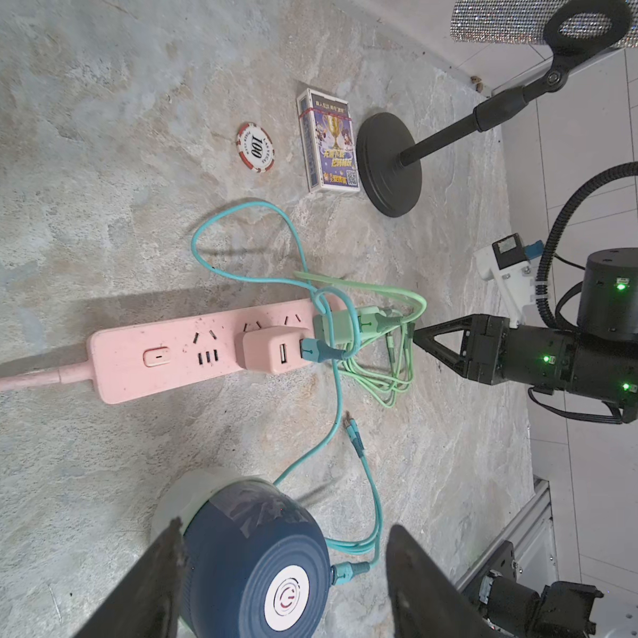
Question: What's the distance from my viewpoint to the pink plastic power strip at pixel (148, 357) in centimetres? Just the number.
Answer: 22.8

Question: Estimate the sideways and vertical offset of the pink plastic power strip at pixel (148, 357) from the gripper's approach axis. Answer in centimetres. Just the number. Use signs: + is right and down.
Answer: [-8.9, 2.7]

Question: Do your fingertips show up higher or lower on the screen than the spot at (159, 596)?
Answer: higher

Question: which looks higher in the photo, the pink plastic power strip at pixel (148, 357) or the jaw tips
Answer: the pink plastic power strip at pixel (148, 357)

